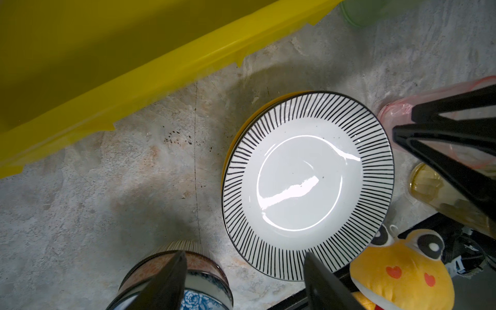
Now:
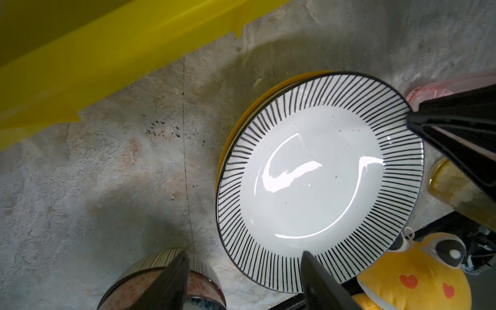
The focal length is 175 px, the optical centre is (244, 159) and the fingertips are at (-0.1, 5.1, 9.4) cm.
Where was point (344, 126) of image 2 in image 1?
[326, 134]
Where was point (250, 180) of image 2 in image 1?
[250, 178]
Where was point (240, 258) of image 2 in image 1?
[242, 245]
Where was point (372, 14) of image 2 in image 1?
[345, 47]
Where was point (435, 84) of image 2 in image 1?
[402, 100]
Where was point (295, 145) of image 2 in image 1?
[287, 148]
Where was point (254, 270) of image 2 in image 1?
[254, 257]
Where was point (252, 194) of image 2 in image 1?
[251, 191]
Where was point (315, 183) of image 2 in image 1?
[305, 182]
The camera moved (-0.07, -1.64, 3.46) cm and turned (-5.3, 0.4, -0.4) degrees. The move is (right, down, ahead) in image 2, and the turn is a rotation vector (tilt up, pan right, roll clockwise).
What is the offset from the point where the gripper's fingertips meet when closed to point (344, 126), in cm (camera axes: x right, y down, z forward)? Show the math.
In image 1: (326, 134)
Lens distortion: small
With the camera's turn undone = (326, 134) rotated by (5.3, -0.4, 0.4) degrees = (326, 118)
Parallax in x = 326 - 344 = -18 px
Pixels from centre = 326 - 244 = 82 px
Depth = (focal length * move right - pixels from centre * move ahead) / parallax = (175 * (-0.07) - 82 * 3.46) / (-18) = (-12.25 - 283.72) / (-18) = -295.97 / (-18) = 16.4 cm
Right of the camera ≈ 9.4 cm
Down from the camera ≈ -2.9 cm
Offset = (right, down, depth) - fingertips = (9.4, -2.9, 16.4) - (-0.1, 5.1, 9.4) = (9.5, -8.0, 7.0) cm
Would the fingertips close on that exact spot? no
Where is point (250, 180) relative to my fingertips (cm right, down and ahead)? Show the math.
In image 1: (250, 178)
Lens distortion: small
With the camera's turn undone = (250, 178) rotated by (5.3, -0.4, 0.4) degrees = (249, 162)
Parallax in y = 162 - 180 = -18 px
Pixels from centre = 162 - 159 = 3 px
Depth = (focal length * move down - pixels from centre * move ahead) / parallax = (175 * (-1.64) - 3 * 3.46) / (-18) = (-287 - 10.38) / (-18) = -297.38 / (-18) = 16.5 cm
Right of the camera ≈ 0.6 cm
Down from the camera ≈ 1.8 cm
Offset = (right, down, depth) - fingertips = (0.6, 1.8, 16.5) - (-0.1, 5.1, 9.4) = (0.7, -3.3, 7.1) cm
Would the fingertips close on that exact spot? no
